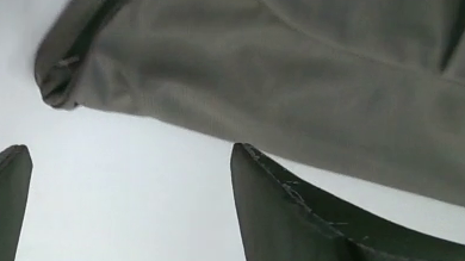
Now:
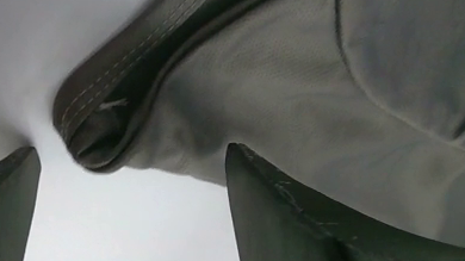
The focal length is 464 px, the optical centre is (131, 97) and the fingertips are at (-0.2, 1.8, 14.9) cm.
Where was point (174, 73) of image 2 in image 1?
[103, 34]
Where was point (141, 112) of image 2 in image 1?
[82, 65]
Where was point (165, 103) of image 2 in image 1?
[99, 56]
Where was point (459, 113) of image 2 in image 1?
[437, 47]
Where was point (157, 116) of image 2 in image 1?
[94, 66]
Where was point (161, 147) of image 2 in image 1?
[109, 90]
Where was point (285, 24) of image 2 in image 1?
out of view
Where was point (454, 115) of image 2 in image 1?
[432, 48]
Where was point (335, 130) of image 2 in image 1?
[289, 70]
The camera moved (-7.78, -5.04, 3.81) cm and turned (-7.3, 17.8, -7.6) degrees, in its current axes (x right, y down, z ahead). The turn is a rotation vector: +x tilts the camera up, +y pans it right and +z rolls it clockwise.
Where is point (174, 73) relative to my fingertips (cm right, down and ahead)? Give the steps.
Match in image 1: (103, 34)
Lens distortion: small
Corrected for the turn = (103, 34) rotated by (7.3, -17.8, 7.6) degrees = (-38, -48)
Shift in x = -38 - 174 = -212 px
Pixels from centre = -38 - 131 = -169 px
Depth = (focal length * move right - pixels from centre * move ahead) / shift = (464 * (-7.78) - (-169) * 3.81) / (-212) = (-3609.92 - (-643.89)) / (-212) = -2966.03 / (-212) = 14.0 cm
Right of the camera = (x - centre x) * depth / focal length = (174 - 131) * 14.0 / 464 = 1.3 cm
Down from the camera = (y - centre y) * depth / focal length = (73 - 97) * 14.0 / 464 = -0.7 cm
Offset = (right, down, depth) - fingertips = (1.3, -0.7, 14.0) - (-0.2, 1.8, 14.9) = (1.5, -2.5, -0.9) cm
Would the fingertips close on that exact spot? no
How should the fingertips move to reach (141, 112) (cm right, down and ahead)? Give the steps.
Match in image 1: (82, 65)
Lens distortion: small
Corrected for the turn = (82, 65) rotated by (7.3, -17.8, 7.6) degrees = (-67, -18)
Shift in x = -67 - 141 = -208 px
Pixels from centre = -67 - 131 = -198 px
Depth = (focal length * move right - pixels from centre * move ahead) / shift = (464 * (-7.78) - (-198) * 3.81) / (-208) = (-3609.92 - (-754.38)) / (-208) = -2855.54 / (-208) = 13.7 cm
Right of the camera = (x - centre x) * depth / focal length = (141 - 131) * 13.7 / 464 = 0.3 cm
Down from the camera = (y - centre y) * depth / focal length = (112 - 97) * 13.7 / 464 = 0.4 cm
Offset = (right, down, depth) - fingertips = (0.3, 0.4, 13.7) - (-0.2, 1.8, 14.9) = (0.5, -1.4, -1.2) cm
Would the fingertips close on that exact spot? maybe
